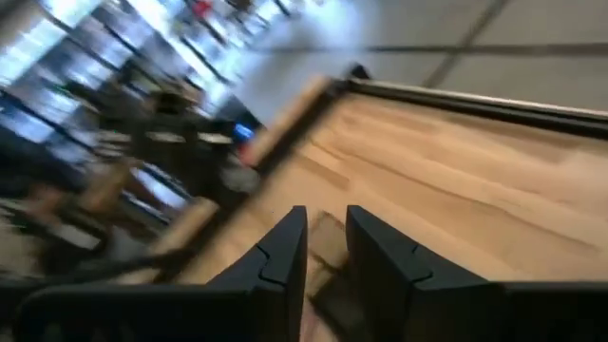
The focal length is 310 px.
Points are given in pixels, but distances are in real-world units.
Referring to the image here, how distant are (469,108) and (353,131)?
8.34 inches

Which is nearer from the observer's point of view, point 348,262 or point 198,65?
point 348,262

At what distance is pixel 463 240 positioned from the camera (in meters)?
0.37

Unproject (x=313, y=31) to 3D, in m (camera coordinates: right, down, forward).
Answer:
(0.120, -1.391, 3.108)

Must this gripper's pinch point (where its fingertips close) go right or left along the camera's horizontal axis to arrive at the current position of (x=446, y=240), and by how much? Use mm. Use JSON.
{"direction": "right", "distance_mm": 170}

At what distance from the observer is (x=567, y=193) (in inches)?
13.37

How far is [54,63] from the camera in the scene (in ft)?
8.88

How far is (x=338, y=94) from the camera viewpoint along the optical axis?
726 millimetres

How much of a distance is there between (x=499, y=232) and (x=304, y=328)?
0.907 feet

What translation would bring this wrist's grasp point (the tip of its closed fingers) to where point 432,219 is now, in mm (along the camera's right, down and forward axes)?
(164, 49, 304)

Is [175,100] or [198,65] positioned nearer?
[175,100]

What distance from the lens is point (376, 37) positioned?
240.3 cm

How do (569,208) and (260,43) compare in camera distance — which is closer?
(569,208)

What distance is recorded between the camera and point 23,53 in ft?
8.49

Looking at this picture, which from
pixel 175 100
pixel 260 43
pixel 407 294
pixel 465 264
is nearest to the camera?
pixel 407 294

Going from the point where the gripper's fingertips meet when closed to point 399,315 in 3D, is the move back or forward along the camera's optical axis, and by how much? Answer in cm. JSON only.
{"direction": "back", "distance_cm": 4.4}

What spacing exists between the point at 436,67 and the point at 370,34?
856 millimetres

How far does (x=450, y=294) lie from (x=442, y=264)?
0.02m

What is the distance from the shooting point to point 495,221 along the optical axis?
0.36m

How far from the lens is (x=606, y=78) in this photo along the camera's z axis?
49.31 inches

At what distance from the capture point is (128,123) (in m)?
0.40

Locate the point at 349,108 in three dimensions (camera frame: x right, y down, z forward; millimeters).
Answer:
(102, -133, 673)

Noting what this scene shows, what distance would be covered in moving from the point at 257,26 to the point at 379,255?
4.14m

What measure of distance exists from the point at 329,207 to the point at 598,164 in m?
0.35

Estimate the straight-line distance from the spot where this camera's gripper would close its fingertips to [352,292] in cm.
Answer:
34.3

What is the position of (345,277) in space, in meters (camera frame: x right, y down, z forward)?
(0.061, 0.152, 0.434)

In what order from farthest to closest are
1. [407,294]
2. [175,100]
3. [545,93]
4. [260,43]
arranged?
[260,43] > [545,93] > [175,100] > [407,294]
